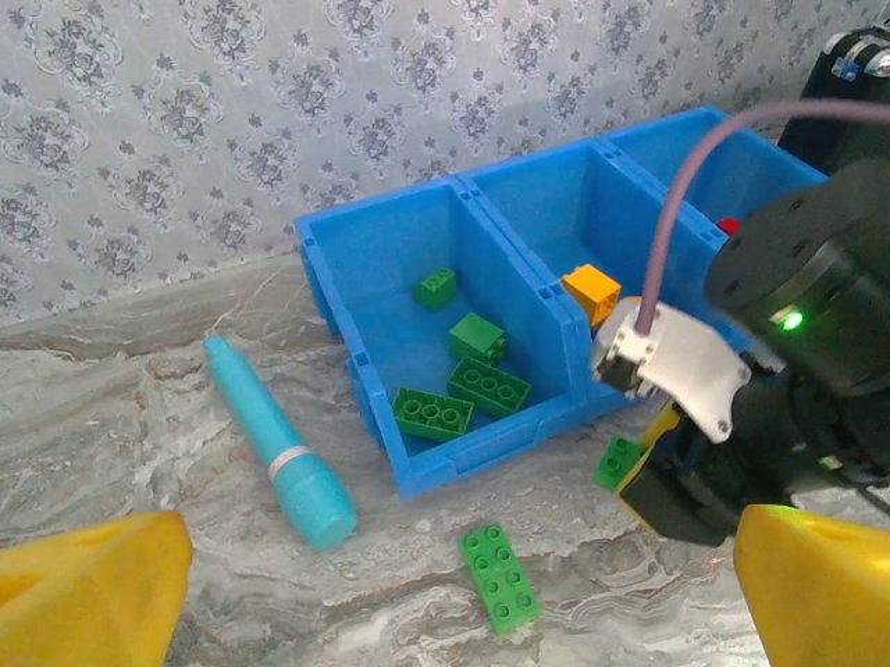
- Once the picture is rotated 180 degrees, which would have the larger top-origin y pixel value, the green brick at (508,596) or the teal tube?
- The teal tube.
- If a spotlight sweeping sideways lit the teal tube first and then the green brick at (508,596), which way was it moving, left or right?
- Right.
- Relative to the teal tube, does the gripper go away from or toward it when sliding slightly right in the camera's view?
- Away from.
- If the image is covered over from the bottom upward, is the teal tube hidden before the green brick at (508,596)?
- No.
